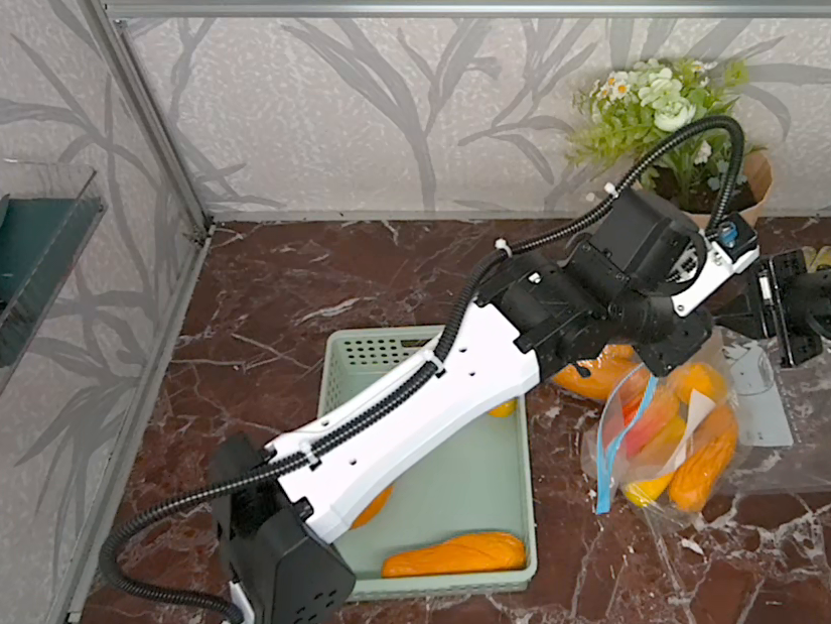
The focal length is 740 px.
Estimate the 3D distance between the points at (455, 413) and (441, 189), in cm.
77.2
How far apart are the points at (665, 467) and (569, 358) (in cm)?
34.9
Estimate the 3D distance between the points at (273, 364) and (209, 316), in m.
0.143
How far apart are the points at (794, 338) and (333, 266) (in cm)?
74.4
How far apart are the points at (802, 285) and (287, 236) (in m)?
0.850
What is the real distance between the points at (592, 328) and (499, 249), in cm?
9.8
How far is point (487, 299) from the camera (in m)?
0.518
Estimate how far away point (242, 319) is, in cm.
110.3
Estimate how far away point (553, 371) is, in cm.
53.1
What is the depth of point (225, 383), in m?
1.043
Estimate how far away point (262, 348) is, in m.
1.069
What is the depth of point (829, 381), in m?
1.025
